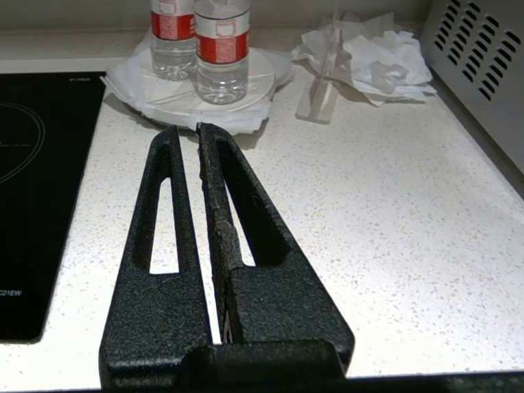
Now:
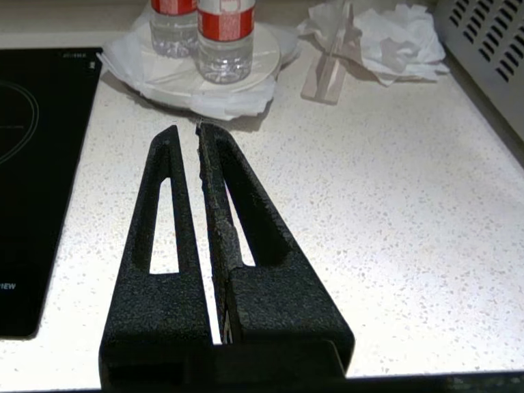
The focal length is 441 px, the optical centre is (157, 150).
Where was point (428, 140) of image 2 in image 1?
[417, 156]
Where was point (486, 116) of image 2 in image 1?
[472, 134]
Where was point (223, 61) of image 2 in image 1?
[221, 83]
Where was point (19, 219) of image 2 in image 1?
[25, 230]
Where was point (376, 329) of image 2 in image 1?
[369, 333]
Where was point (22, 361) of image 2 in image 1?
[26, 363]
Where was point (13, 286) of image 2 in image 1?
[19, 292]
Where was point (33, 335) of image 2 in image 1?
[38, 339]
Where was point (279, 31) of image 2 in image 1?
[273, 55]
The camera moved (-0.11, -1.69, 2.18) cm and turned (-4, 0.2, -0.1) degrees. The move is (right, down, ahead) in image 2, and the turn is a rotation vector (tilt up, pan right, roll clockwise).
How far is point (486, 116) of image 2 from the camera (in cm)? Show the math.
Same point in image 1: (472, 134)
Lens distortion: too large to triangulate
Depth by eye ≈ 50.6 cm
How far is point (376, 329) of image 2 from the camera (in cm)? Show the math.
Same point in image 1: (369, 333)
Lens distortion: small
With the camera's turn undone = (369, 333) rotated by (4, -0.2, 0.1) degrees = (361, 298)
Parallax in y = 298 - 329 = -31 px
Pixels from centre = 298 - 150 = 148 px
Depth = (focal length × move down - pixels from centre × move ahead) / parallax = (441 × (-1.69) - 148 × 2.18) / (-31) = (-745.29 - 322.64) / (-31) = -1067.93 / (-31) = 34.4 cm
